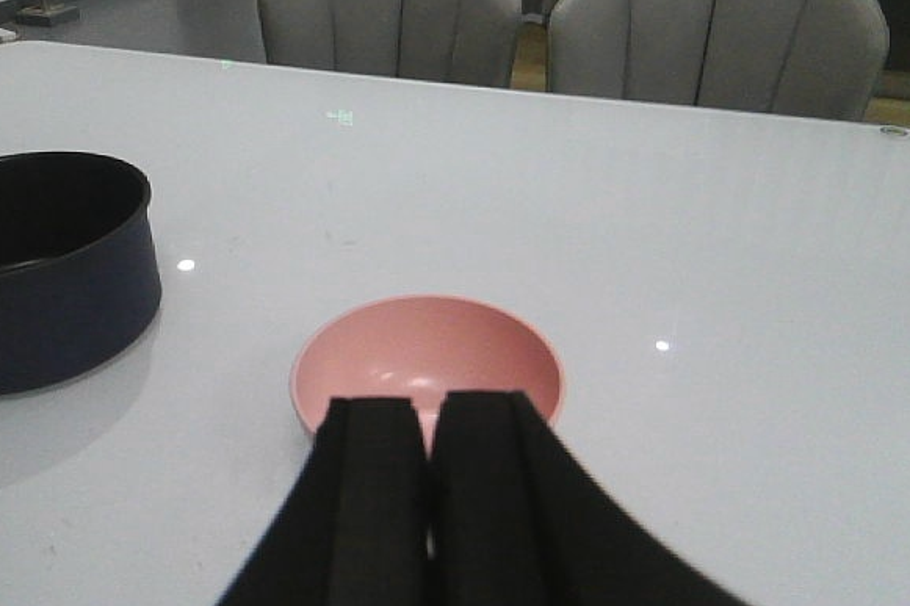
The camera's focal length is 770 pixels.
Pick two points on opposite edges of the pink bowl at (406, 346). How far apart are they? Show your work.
True size: about 13.1 cm
Edges: (293, 371), (559, 371)
Apparent size = 559 - 293 = 266 px
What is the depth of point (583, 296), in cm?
53.8
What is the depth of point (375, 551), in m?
0.083
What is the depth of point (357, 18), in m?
1.424
